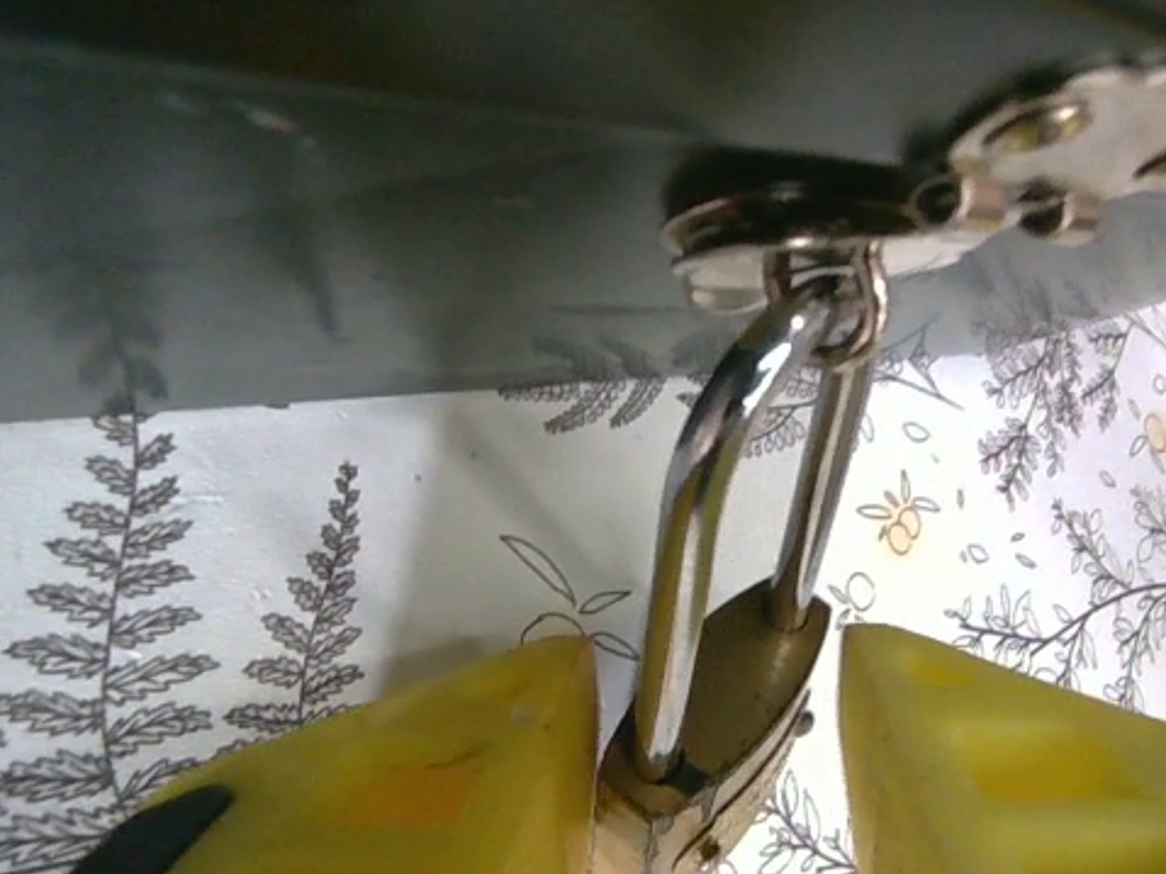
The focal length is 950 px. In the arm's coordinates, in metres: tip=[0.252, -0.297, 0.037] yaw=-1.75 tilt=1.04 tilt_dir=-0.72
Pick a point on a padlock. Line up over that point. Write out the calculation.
Padlock: at (697, 755)
Spot straight below the gripper: (720, 677)
Offset right in the image ≈ -0.003 m
Offset up in the image ≈ -0.007 m
Image right, in the arm's axes = (cos(yaw), sin(yaw)) = (cos(-1.75), sin(-1.75)) = (-0.178, -0.984)
Image up, in the arm's axes = (-sin(yaw), cos(yaw)) = (0.984, -0.178)
Move = offset right · image right + offset up · image up = -0.003 · (-0.178, -0.984) + (-0.007) · (0.984, -0.178) = (-0.006, 0.004) m
Target = tip + move = (0.252, -0.297) + (-0.006, 0.004) = (0.246, -0.293) m
Distance to move = √((-0.006)² + 0.004²) = 0.007 m
Lined up before moving (within 0.02 m)? 0.007 < 0.02, so yes
